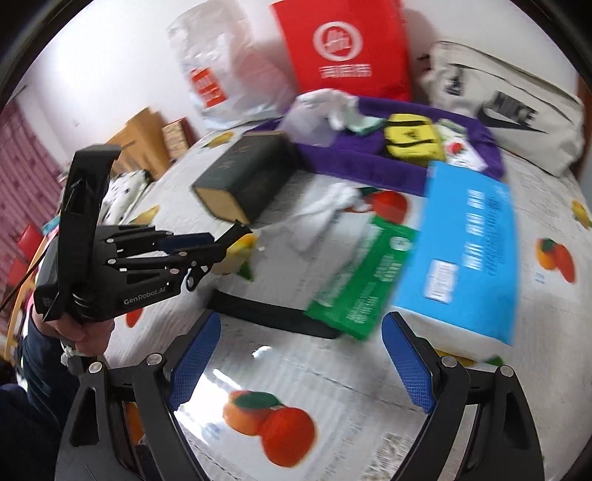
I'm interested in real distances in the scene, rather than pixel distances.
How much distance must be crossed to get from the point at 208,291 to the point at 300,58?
0.454 metres

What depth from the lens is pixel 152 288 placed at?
0.128m

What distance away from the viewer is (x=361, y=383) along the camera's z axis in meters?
0.143

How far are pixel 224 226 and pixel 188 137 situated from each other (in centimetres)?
73.5

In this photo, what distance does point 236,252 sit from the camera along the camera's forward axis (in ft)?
0.814

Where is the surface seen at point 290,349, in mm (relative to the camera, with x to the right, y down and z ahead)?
(-8, 79, 172)

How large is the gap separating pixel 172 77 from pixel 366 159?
819 mm

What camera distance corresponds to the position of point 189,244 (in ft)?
0.676

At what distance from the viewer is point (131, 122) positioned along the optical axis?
2.072 ft

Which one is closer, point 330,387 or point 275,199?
point 330,387

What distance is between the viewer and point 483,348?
10.2 cm

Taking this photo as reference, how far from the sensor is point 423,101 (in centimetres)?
35.5

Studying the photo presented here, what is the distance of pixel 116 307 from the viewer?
0.346ft

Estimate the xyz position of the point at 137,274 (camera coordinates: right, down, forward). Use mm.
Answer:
(-114, 16, 129)

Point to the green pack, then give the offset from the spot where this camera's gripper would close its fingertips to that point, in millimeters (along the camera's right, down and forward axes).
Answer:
(365, 281), offset (54, -11, 58)

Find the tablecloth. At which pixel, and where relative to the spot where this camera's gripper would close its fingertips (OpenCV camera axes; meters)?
(333, 389), offset (0.023, 0.065, 0.017)

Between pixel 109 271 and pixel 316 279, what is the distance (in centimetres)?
17.2

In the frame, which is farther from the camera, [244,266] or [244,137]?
[244,137]

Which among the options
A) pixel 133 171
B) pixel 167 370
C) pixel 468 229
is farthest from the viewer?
pixel 133 171
